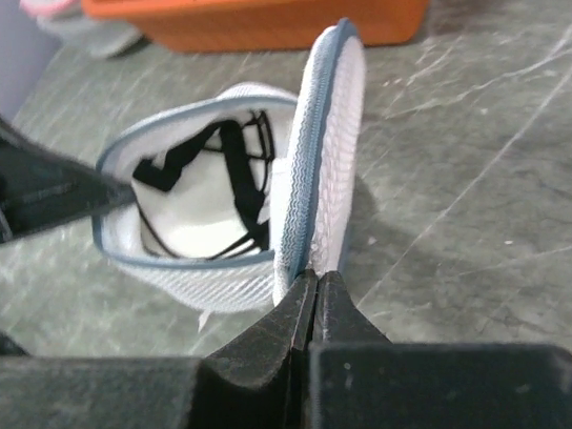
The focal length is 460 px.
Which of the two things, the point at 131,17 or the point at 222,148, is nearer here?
the point at 222,148

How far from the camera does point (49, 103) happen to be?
68.8 centimetres

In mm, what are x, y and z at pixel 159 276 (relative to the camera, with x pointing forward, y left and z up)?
(287, 76, -37)

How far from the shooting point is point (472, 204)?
31.3cm

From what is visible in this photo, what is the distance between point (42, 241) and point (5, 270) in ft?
0.205

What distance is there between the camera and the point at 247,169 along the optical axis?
340mm

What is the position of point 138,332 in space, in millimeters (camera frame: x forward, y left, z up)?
(430, 133, -108)

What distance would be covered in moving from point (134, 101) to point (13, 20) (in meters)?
0.282

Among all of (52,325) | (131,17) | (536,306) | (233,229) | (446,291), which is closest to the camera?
(536,306)

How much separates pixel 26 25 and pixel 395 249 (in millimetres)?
677

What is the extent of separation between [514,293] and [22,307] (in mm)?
506

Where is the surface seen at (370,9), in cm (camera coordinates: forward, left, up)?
(35.2, -6.7, 16.0)

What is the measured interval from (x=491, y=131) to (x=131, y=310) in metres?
0.354

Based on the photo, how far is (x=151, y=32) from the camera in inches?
20.23

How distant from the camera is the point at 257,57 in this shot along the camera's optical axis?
0.498m

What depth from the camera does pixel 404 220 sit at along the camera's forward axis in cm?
33.6

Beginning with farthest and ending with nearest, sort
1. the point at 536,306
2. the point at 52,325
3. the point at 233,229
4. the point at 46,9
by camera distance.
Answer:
the point at 46,9
the point at 52,325
the point at 233,229
the point at 536,306

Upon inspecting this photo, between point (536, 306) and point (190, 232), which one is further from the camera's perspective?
point (190, 232)

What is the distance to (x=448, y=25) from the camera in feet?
1.266

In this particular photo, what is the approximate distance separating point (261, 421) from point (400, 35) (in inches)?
15.40

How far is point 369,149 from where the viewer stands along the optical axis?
37.7 centimetres

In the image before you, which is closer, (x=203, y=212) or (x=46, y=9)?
(x=203, y=212)

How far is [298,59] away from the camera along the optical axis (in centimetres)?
46.5
